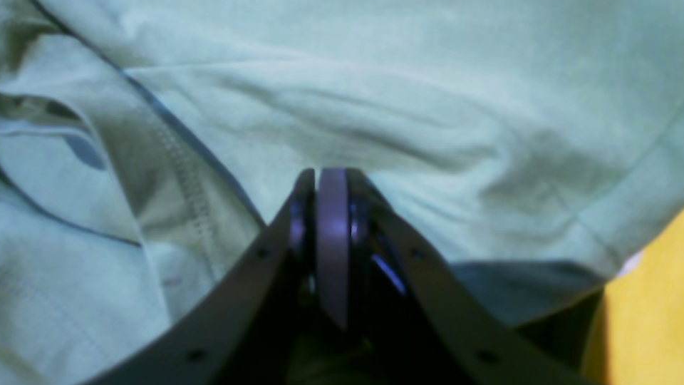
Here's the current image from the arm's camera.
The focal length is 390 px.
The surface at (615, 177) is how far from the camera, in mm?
about 108 millimeters
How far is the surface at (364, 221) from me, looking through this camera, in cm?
about 9.3 centimeters
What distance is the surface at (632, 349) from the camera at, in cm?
about 11.5 centimeters
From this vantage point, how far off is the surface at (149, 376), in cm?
about 5.1 centimeters
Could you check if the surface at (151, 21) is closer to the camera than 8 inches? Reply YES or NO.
YES
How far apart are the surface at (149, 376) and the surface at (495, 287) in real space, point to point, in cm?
about 8.7 centimeters
